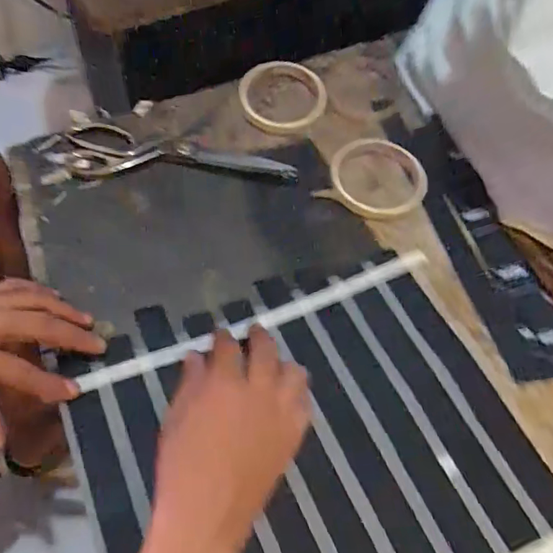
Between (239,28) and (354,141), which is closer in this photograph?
(354,141)

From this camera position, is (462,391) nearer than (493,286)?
Yes

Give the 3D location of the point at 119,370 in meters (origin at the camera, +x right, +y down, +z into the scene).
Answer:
(-0.126, 0.074, 0.362)

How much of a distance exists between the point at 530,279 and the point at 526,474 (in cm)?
16.6

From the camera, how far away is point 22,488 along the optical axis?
0.621 meters

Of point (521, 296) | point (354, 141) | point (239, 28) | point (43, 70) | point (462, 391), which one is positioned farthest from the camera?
point (43, 70)

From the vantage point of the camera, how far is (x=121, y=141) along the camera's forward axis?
1.497 feet

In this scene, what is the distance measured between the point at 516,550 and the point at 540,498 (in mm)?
45

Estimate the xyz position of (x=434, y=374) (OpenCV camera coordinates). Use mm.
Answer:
(123, 78, 417)

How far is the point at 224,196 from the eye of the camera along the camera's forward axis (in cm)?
45.7

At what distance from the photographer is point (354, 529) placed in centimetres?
34.3

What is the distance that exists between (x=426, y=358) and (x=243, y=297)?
0.519 ft

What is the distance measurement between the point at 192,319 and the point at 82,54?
0.856 meters

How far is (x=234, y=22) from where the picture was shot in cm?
63.6

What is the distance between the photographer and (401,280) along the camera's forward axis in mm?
447

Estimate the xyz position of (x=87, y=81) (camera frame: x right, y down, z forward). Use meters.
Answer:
(-0.441, -0.457, 1.042)

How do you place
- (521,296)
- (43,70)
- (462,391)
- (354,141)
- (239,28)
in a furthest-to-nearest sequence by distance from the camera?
1. (43,70)
2. (239,28)
3. (354,141)
4. (521,296)
5. (462,391)

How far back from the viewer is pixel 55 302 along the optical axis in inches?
13.44

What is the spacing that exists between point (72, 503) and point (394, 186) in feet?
1.964

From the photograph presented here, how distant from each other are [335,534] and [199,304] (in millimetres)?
197

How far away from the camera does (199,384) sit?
0.353 metres

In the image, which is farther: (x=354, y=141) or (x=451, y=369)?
(x=354, y=141)

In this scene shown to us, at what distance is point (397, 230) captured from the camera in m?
0.466
